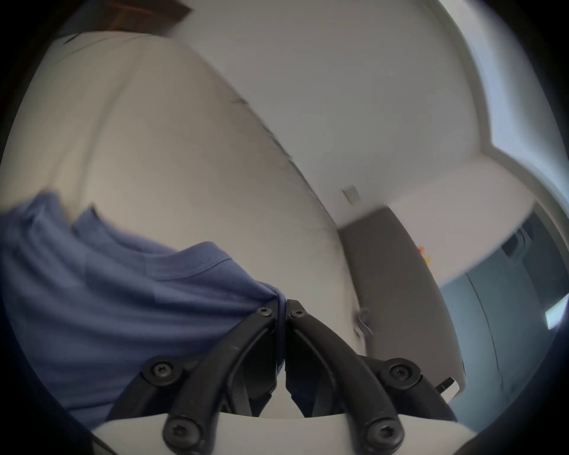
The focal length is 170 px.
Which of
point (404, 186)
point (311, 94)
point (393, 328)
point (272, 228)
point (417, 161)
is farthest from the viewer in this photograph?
point (404, 186)

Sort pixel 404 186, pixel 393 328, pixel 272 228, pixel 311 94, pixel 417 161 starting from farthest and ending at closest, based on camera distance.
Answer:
1. pixel 404 186
2. pixel 417 161
3. pixel 311 94
4. pixel 393 328
5. pixel 272 228

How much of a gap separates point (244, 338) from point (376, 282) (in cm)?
108.1

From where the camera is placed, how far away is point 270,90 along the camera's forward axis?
83.1 cm

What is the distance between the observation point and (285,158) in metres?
1.05

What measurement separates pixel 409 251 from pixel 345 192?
66.7 cm

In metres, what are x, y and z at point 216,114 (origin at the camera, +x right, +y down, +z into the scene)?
(-0.263, -0.437, 0.517)

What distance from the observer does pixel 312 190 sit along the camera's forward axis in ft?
4.18

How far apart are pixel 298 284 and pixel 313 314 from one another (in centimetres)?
10.7

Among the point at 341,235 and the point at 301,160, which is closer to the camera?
the point at 301,160

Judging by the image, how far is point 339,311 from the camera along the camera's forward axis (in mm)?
635

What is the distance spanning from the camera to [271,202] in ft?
1.92

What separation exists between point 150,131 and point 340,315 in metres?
0.85

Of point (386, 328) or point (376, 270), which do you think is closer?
point (386, 328)

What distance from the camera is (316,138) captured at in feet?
3.37

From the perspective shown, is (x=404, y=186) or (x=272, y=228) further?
(x=404, y=186)

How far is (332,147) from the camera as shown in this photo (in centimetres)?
106.2

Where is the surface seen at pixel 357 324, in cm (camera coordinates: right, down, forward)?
(35.4, 47.0, 68.4)

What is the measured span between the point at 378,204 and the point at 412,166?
45.3cm

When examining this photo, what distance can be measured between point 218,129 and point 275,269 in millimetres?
495

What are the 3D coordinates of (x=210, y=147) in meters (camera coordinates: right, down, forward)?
(-0.208, -0.228, 0.410)

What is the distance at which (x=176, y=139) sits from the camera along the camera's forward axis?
305 mm

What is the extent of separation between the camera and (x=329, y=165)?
1149 mm
